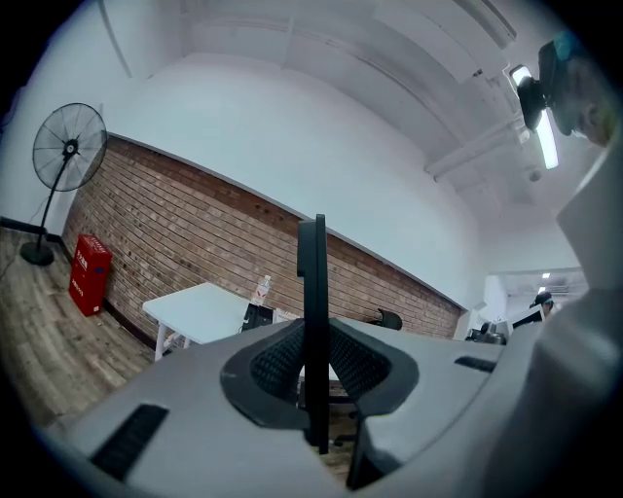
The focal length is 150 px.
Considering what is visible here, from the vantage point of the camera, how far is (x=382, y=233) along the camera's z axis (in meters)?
1.149

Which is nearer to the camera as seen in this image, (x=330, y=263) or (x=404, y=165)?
(x=330, y=263)

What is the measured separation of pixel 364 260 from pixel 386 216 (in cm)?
43.1

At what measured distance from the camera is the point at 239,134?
892 millimetres

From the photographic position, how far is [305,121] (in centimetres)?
106.5

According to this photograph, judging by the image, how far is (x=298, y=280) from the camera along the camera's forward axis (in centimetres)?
105.6

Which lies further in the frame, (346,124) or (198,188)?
(346,124)

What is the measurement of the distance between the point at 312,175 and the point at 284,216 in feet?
1.214

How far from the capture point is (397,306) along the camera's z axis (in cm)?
131.1

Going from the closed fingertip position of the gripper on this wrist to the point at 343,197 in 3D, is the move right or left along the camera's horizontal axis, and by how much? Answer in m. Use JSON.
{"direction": "right", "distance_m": 0.221}

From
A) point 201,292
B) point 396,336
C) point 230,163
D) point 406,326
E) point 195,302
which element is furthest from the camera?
point 406,326

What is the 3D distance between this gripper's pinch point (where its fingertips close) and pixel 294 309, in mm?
1008

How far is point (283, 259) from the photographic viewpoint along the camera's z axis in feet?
3.423

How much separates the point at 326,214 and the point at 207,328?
0.929m

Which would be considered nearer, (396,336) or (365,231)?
(396,336)

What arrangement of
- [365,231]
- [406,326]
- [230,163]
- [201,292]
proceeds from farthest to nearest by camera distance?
[406,326] > [365,231] > [230,163] > [201,292]

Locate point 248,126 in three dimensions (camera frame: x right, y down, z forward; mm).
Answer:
(-507, -953, 916)

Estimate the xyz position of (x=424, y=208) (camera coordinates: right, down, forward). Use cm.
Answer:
(124.5, -43.1, 138.2)

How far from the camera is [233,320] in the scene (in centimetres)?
57.9

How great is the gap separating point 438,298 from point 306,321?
2.285 metres

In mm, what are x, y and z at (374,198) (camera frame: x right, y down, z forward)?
(521, -412, 1167)

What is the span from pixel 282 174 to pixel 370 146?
97.4 cm

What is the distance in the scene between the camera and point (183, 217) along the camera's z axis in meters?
0.863

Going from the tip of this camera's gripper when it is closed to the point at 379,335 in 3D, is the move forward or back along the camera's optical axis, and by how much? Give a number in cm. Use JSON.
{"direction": "back", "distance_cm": 3.5}

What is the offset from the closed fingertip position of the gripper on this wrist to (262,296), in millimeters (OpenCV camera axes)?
(-291, 221, 666)

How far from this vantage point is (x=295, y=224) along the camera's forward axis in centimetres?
109.6

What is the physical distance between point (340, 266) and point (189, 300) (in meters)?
1.007
